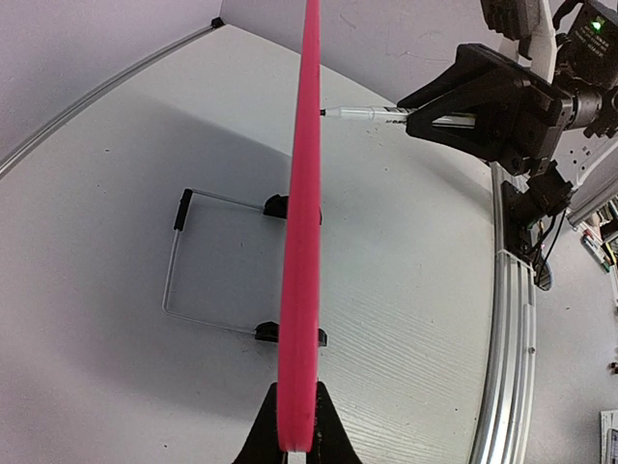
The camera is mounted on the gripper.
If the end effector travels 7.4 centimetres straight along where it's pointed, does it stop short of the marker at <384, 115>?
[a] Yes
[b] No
a
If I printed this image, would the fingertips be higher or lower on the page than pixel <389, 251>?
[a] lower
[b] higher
a
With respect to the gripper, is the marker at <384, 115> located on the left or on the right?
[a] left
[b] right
b
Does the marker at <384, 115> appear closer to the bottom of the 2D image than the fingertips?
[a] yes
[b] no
b
